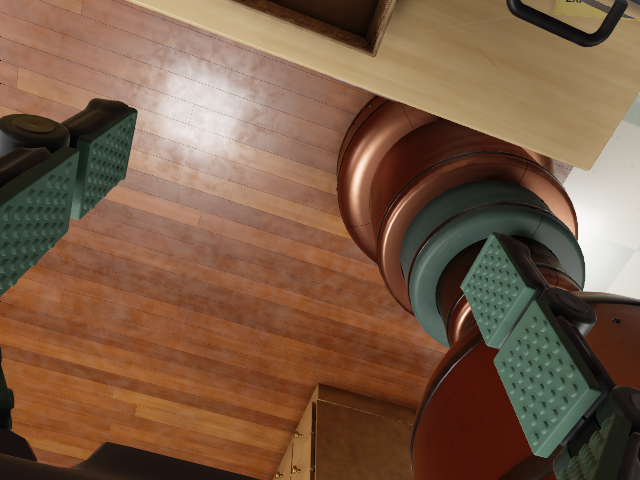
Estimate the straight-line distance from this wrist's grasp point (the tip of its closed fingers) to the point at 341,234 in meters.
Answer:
1.34

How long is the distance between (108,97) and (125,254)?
1.502 ft

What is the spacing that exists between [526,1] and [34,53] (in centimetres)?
121.4

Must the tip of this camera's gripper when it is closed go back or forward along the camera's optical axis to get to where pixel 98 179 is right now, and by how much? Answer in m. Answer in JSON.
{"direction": "back", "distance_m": 0.025}

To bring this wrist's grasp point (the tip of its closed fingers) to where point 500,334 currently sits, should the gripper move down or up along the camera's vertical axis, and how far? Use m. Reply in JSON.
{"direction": "down", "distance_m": 0.037}

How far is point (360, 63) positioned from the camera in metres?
0.52

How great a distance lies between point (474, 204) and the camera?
86.0 cm

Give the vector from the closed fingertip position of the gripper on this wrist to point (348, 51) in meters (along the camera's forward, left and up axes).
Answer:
(0.347, -0.031, 0.177)

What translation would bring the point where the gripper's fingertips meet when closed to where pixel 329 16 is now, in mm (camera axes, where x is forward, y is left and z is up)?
(330, -12, 204)

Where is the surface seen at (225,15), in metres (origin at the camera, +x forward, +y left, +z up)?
(0.503, 0.090, 0.215)

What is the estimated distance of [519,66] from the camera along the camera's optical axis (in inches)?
20.56

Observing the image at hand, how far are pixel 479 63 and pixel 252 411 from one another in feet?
5.16

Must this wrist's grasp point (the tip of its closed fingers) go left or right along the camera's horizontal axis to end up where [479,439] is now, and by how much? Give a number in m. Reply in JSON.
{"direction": "right", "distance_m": 0.139}

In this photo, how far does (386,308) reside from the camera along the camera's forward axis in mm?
1627

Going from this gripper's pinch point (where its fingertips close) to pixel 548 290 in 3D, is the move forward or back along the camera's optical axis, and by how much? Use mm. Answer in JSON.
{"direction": "back", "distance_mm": 20}

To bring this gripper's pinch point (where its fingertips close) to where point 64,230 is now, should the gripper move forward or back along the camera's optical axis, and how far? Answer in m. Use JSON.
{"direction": "back", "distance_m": 0.035}

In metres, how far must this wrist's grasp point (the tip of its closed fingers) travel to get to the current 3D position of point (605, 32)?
0.35

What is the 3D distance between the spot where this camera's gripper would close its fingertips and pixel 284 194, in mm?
1292

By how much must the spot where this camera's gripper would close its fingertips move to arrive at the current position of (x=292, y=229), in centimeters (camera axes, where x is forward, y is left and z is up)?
(133.3, 7.6, 2.2)

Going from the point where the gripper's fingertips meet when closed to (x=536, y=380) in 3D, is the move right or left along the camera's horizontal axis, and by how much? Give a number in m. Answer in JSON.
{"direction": "right", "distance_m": 0.058}
